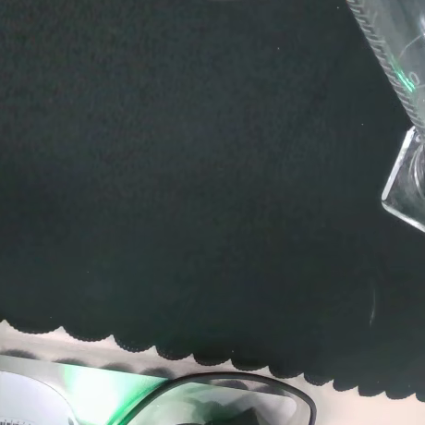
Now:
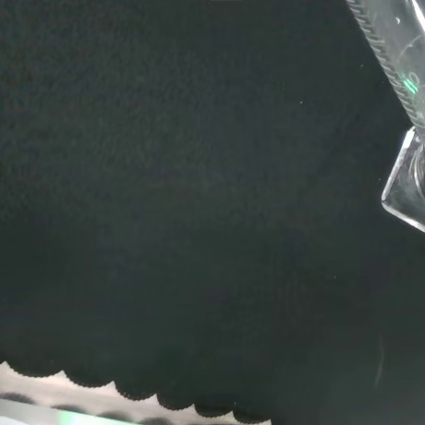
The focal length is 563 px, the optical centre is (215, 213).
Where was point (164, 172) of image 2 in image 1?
[145, 126]
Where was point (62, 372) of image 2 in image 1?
[61, 328]
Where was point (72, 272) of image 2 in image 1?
[62, 229]
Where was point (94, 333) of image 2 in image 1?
[89, 288]
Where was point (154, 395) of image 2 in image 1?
[153, 347]
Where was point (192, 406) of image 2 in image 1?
[191, 355]
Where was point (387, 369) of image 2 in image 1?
[380, 312]
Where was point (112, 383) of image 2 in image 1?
[111, 337]
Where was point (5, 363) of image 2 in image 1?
[4, 322]
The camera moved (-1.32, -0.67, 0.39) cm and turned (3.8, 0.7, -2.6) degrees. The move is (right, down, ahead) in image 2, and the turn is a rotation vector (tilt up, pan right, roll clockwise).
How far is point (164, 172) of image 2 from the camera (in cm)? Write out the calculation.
In image 1: (145, 126)
Lens distortion: small
With the camera's turn undone = (145, 126) rotated by (-3.8, -0.7, 2.6) degrees = (142, 161)
Disparity in x = 142 - 164 = -22 px
Pixels from centre = 142 - 215 = -73 px
Depth = (focal length × move right - pixels from centre × move ahead) / disparity = (563 × (-1.32) - (-73) × 0.39) / (-22) = (-743.16 - (-28.47)) / (-22) = -714.69 / (-22) = 32.5 cm
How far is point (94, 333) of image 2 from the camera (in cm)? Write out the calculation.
In image 1: (89, 288)
Lens distortion: small
With the camera's turn undone = (89, 288) rotated by (-3.8, -0.7, 2.6) degrees = (76, 321)
Disparity in x = 76 - 94 = -18 px
Pixels from centre = 76 - 215 = -139 px
Depth = (focal length × move right - pixels from centre × move ahead) / disparity = (563 × (-1.32) - (-139) × 0.39) / (-18) = (-743.16 - (-54.21)) / (-18) = -688.95 / (-18) = 38.3 cm
